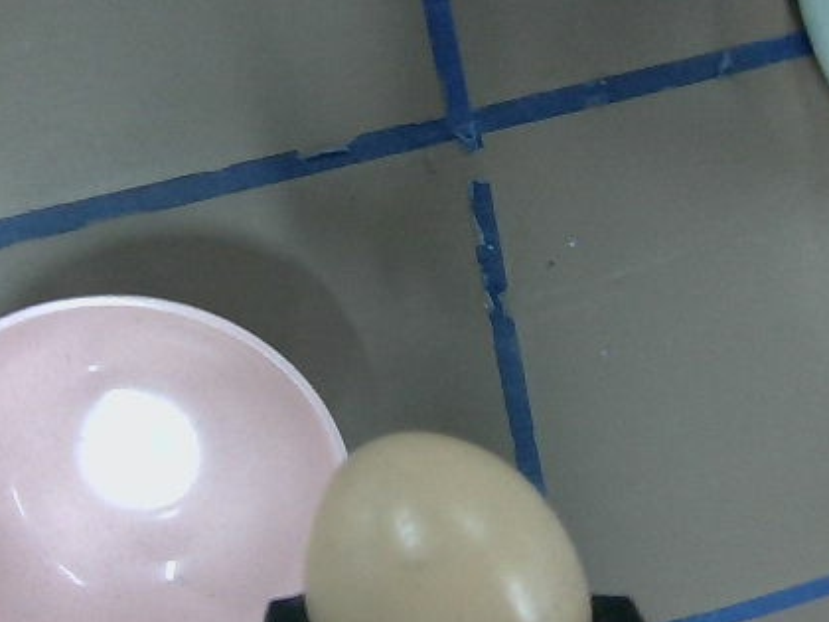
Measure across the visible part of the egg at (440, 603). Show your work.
Actual size ≈ 4.8 cm
Endpoints: (306, 603), (587, 603)
Size in the image = 587 − 306 = 281 px
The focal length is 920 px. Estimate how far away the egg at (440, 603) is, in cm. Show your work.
Depth = focal length × actual size ÷ size in the image = 920 × 4.8 ÷ 281 = 15.7 cm
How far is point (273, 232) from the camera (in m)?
0.341
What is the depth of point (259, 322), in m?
0.347
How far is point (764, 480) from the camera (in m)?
0.393
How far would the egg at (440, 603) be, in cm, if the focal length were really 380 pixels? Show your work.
Depth = focal length × actual size ÷ size in the image = 380 × 4.8 ÷ 281 = 6.5 cm
